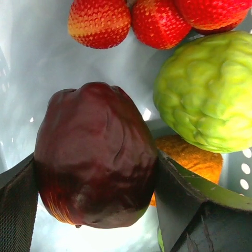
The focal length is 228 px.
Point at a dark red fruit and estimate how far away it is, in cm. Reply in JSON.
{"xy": [95, 152], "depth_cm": 9.8}
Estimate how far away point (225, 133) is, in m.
0.12
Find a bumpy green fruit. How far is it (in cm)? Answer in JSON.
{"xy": [218, 89], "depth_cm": 11.4}
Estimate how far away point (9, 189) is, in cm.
8.6
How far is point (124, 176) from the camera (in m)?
0.10
